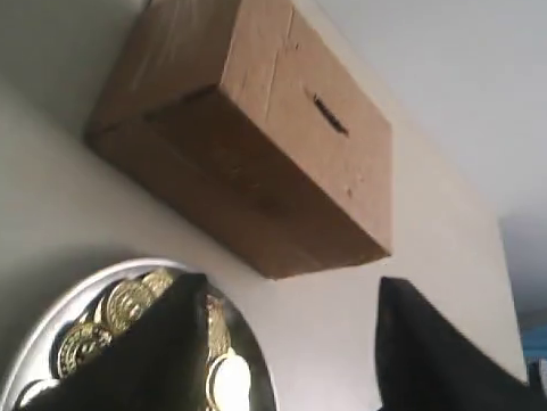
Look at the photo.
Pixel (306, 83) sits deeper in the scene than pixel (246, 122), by 65 mm.
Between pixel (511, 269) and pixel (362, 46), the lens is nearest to pixel (362, 46).
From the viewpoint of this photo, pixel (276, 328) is 441 mm away.
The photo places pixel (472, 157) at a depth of 938 mm.
